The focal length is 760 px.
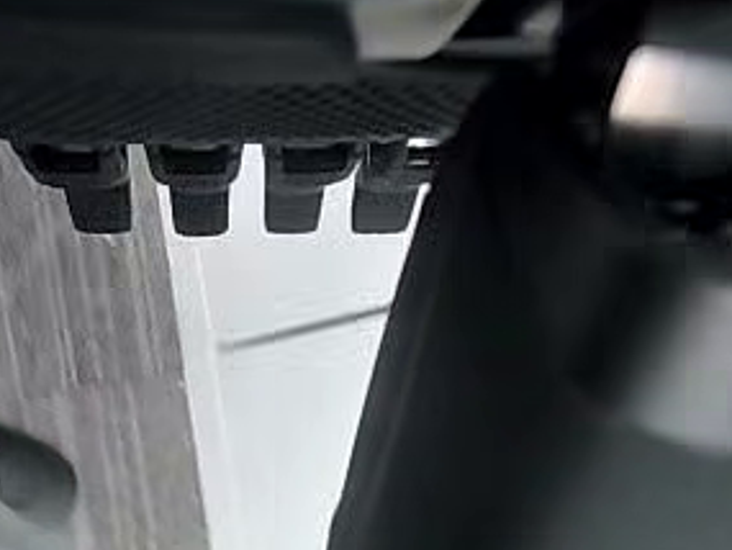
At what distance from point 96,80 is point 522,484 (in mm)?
44

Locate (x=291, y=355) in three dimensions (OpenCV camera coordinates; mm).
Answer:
(-41, 45, 422)

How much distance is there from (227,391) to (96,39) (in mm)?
497

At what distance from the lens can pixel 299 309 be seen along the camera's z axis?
40.4cm

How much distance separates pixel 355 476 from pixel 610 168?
0.031 metres

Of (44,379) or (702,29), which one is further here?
(44,379)

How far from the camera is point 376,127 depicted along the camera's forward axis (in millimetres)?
71

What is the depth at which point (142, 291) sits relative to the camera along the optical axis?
2.066 feet

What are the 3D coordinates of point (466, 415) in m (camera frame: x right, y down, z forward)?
(0.006, 0.009, 0.049)

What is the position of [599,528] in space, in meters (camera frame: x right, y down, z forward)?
(0.013, 0.015, 0.046)

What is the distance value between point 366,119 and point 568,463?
3.5 centimetres

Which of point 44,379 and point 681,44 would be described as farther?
point 44,379

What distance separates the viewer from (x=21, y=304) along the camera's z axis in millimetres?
584

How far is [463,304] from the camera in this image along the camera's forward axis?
5.0cm

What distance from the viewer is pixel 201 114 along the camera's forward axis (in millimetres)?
68

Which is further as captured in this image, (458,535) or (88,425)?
(88,425)

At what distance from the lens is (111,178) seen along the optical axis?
0.121 metres

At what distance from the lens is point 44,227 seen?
600 millimetres

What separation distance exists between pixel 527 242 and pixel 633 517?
17 millimetres

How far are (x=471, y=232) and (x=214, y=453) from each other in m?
0.576

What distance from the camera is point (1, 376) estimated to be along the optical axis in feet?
1.866
